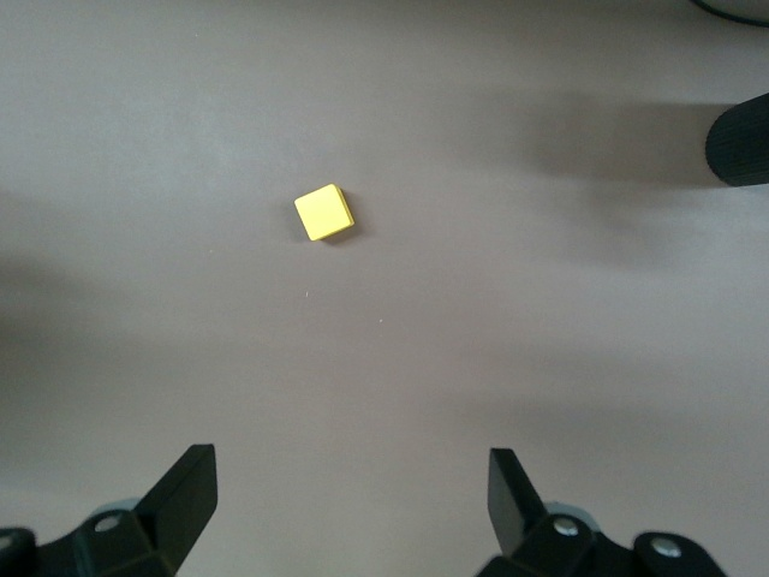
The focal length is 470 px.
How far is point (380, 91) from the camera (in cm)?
54.5
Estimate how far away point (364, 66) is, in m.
0.541
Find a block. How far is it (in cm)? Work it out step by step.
Pixel: (325, 213)
Opposite edges: (315, 190), (333, 233)
Size in pixels = sqrt((333 - 315)**2 + (233 - 190)**2) = 47 px
True size ~ 5.1 cm
Distance from the camera = focal length * true size / size in pixels = 470 * 5.1 / 47 = 51.0 cm
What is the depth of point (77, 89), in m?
0.554
